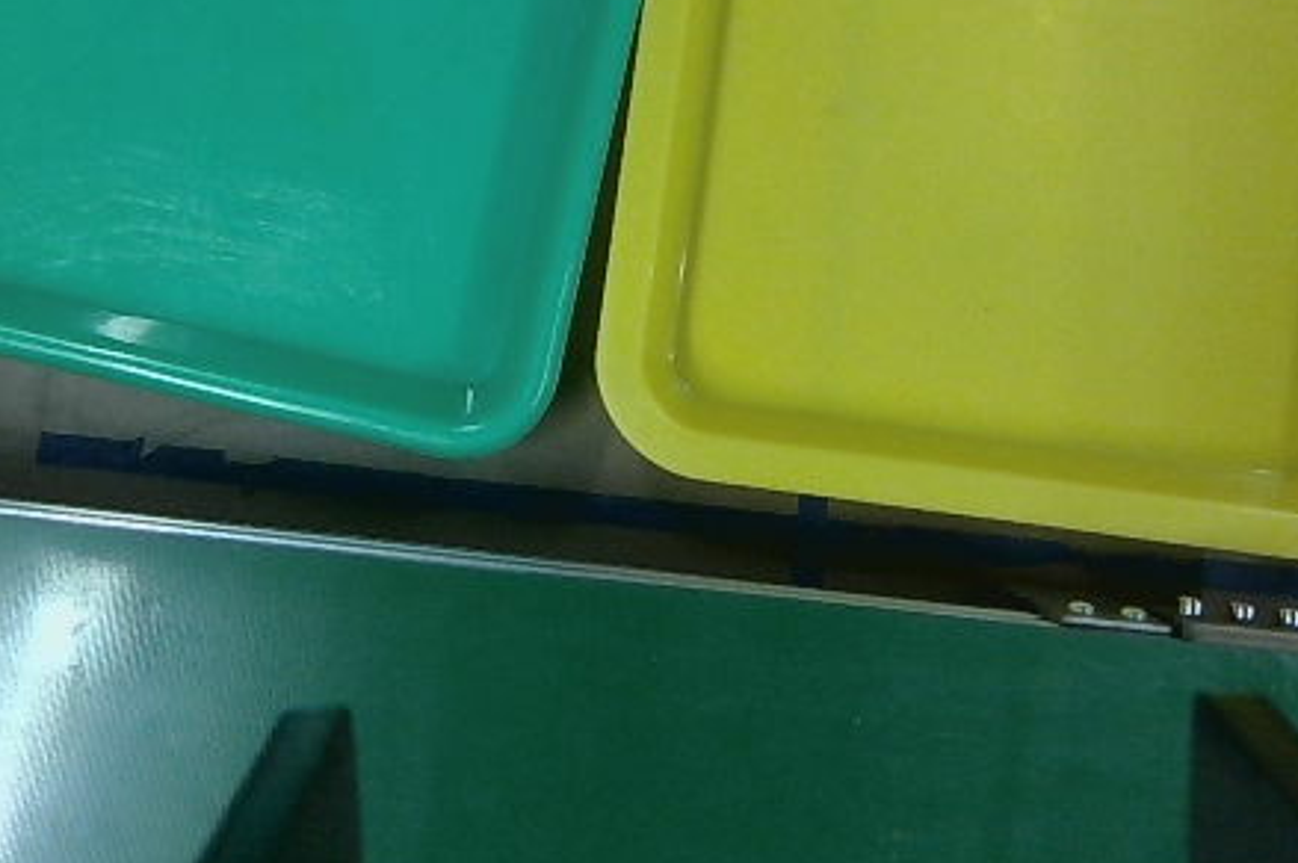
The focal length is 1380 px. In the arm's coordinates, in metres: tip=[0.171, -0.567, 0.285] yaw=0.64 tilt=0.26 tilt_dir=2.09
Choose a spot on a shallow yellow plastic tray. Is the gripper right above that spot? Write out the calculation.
Shallow yellow plastic tray: pixel (1048, 164)
Where the gripper would land: (685, 565)
Offset right in the picture: about 0.123 m
Offset up in the picture: about 0.123 m
Picture right, in the arm's axes = (cos(yaw), sin(yaw)) = (cos(0.64), sin(0.64)) = (0.802, 0.597)
Picture up, in the arm's axes = (-sin(yaw), cos(yaw)) = (-0.597, 0.802)
Move = offset right * picture right + offset up * picture up = 0.123 * (0.802, 0.597) + 0.123 * (-0.597, 0.802) = (0.025, 0.172) m
New position = tip + move = (0.171, -0.567) + (0.025, 0.172) = (0.196, -0.395) m
Distance to move = sqrt(0.025^2 + 0.172^2) = 0.174 m
Lined up (within 0.02 m)? 0.174 >= 0.02, so no
